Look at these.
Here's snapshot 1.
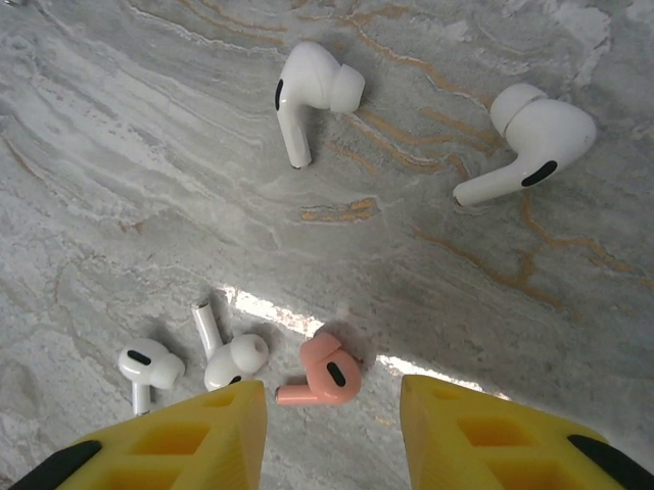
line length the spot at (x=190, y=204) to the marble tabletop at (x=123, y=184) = 3.0 centimeters.
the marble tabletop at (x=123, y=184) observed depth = 14.4 centimeters.
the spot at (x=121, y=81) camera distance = 13.8 centimeters.
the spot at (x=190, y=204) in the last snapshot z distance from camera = 13.6 centimeters.
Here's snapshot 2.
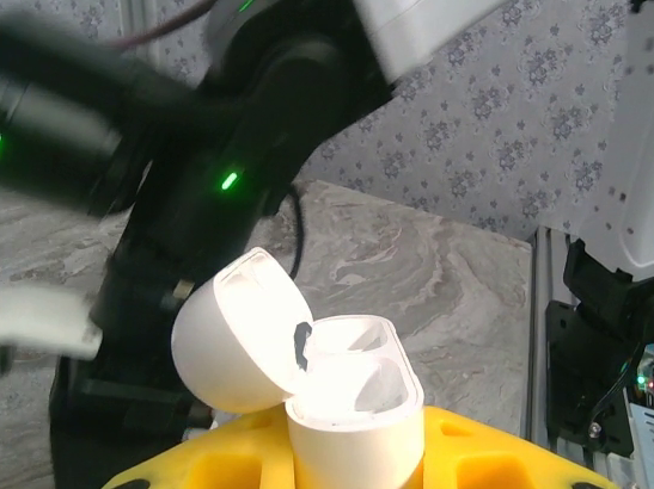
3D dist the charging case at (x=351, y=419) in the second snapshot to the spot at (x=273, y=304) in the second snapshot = 2.3 centimeters.
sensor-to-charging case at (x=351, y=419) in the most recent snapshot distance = 6.5 centimeters.
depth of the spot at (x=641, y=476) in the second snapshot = 36.1 centimeters.
